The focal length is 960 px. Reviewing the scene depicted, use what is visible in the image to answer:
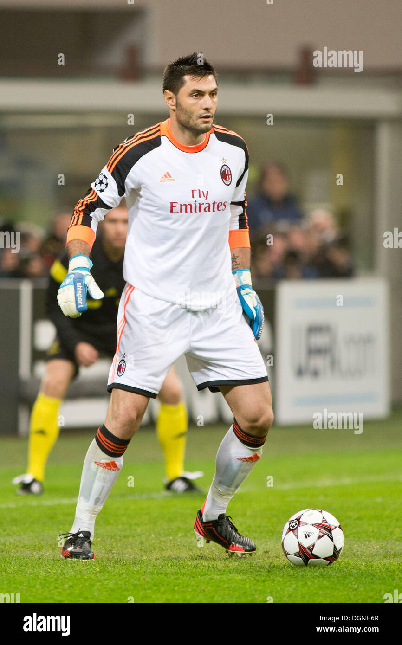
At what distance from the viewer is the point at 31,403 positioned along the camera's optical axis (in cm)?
960

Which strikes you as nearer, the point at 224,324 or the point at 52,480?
the point at 224,324

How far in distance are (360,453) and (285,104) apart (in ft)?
22.1

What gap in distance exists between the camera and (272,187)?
12.1 metres

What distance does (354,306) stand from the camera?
10.9 metres

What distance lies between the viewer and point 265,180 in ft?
39.9

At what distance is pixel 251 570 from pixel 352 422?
6.62 meters

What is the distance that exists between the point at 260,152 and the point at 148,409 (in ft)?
22.6

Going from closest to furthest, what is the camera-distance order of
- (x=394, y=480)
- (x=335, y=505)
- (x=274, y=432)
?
(x=335, y=505)
(x=394, y=480)
(x=274, y=432)

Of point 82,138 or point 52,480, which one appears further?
point 82,138

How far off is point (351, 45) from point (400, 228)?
11.5ft

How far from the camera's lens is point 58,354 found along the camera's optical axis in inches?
287

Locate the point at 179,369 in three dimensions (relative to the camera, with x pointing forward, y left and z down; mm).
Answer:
(10219, 226, 504)

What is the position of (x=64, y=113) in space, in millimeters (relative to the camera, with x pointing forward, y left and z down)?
(13773, 1964, -3015)

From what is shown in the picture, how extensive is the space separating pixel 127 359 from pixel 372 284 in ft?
23.0

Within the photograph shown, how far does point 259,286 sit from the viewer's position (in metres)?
10.6

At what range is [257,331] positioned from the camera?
490 cm

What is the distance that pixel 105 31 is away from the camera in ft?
58.4

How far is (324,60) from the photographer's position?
14.6 metres

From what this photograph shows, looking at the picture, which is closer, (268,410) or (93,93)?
(268,410)

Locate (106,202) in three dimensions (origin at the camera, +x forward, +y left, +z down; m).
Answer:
(4.53, 0.45, -0.57)

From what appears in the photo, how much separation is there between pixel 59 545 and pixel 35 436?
212 cm
